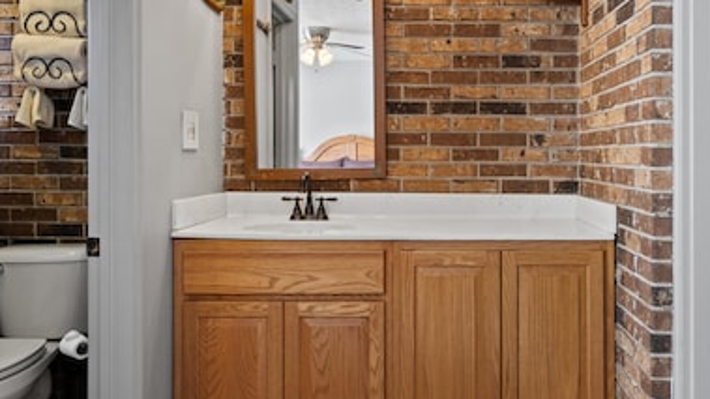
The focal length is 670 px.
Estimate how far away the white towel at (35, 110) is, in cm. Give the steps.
Opposite edges: (33, 86), (34, 129)
Physical span ~ 17.0 cm
Apparent span = sqrt((34 - 33)**2 + (129 - 86)**2) = 43 px
Depth = focal length * physical span / apparent span = 670 * 17.0 / 43 = 264.9 cm
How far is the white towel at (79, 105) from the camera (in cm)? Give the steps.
Opposite edges: (80, 86), (80, 130)
Physical span ~ 17.2 cm
Apparent span = 130 - 86 = 44 px
Depth = focal length * physical span / apparent span = 670 * 17.2 / 44 = 261.9 cm
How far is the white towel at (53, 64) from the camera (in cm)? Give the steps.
Opposite edges: (12, 61), (86, 61)
Physical span ~ 29.0 cm
Apparent span = 86 - 12 = 74 px
Depth = focal length * physical span / apparent span = 670 * 29.0 / 74 = 262.6 cm
